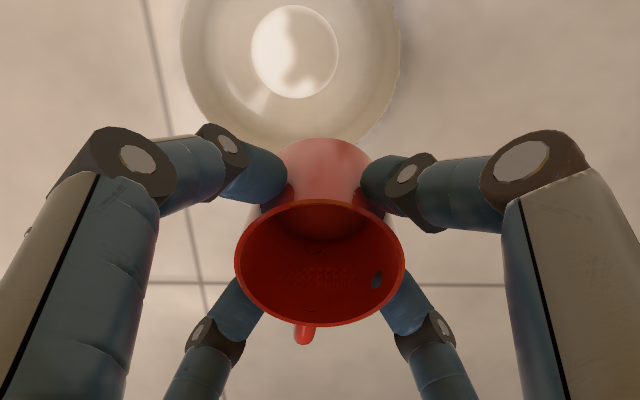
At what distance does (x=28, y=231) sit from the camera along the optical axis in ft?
0.233

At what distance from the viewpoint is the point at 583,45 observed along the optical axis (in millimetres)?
353

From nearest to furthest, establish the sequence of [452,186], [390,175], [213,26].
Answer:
[452,186] → [390,175] → [213,26]

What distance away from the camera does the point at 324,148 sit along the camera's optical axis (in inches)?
7.06

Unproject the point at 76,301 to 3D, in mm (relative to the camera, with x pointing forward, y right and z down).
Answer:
(59, -37, 16)

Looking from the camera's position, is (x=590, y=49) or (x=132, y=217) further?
(x=590, y=49)

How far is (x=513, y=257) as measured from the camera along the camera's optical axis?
0.074 meters

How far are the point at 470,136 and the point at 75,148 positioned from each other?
41.5cm

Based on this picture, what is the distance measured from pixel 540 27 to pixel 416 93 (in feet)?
0.392

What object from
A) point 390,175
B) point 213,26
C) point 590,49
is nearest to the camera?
point 390,175

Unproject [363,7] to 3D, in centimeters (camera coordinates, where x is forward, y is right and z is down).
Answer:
(32.1, 3.6, -16.1)

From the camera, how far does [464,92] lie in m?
0.376

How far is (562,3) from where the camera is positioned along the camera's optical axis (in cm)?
33.6

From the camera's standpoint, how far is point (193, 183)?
0.349ft

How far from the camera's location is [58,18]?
344 mm

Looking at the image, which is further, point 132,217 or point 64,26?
point 64,26

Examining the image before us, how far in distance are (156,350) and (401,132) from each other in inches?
18.63

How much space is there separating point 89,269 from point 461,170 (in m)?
0.088

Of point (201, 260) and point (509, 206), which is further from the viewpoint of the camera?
point (201, 260)

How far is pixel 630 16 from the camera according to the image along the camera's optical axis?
34.1 centimetres

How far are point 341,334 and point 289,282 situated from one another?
1.295 feet

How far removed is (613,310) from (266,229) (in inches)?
6.41

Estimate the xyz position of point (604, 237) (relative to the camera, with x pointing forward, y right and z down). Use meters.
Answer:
(0.065, 0.048, 0.006)
